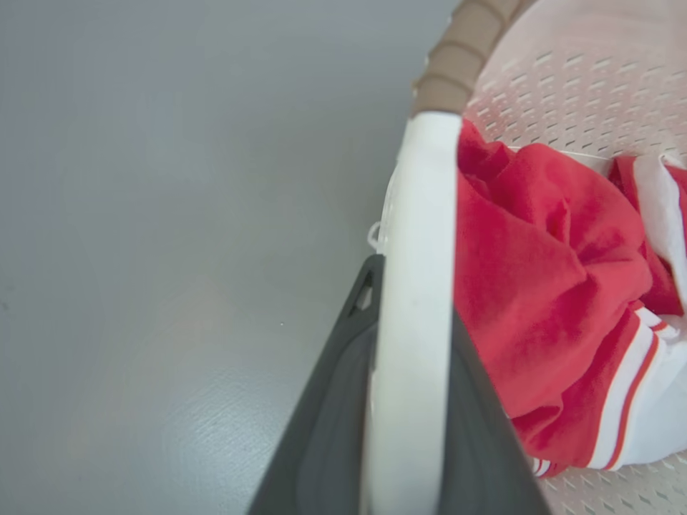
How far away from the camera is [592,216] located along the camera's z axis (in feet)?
0.503

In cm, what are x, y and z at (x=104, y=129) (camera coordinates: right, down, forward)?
(-14.9, -8.0, 22.8)

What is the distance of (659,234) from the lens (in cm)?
16.5

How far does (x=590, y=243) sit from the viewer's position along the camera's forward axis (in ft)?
0.493

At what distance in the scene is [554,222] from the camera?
14.6cm

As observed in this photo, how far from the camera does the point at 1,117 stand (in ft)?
0.726

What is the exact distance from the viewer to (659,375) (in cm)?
15.6

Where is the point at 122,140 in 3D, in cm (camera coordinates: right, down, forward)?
(-13.7, -7.3, 22.8)

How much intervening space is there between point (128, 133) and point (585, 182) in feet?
0.869

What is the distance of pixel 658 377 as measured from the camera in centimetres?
15.6

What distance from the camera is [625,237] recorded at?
15.2cm

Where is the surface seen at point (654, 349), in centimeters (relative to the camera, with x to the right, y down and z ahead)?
(15.1, 4.6, 15.1)

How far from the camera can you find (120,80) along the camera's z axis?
0.750 ft
